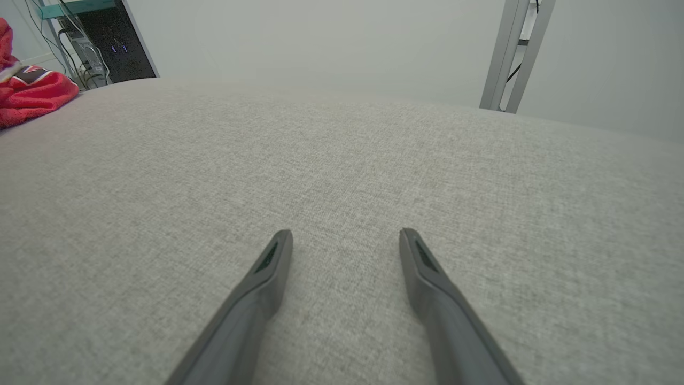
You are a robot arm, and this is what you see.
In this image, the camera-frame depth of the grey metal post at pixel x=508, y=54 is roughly 0.432 metres.
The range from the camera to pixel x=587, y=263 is 0.095 metres.
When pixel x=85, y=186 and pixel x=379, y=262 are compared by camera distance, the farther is pixel x=85, y=186.
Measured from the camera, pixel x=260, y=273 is 0.081 metres away.
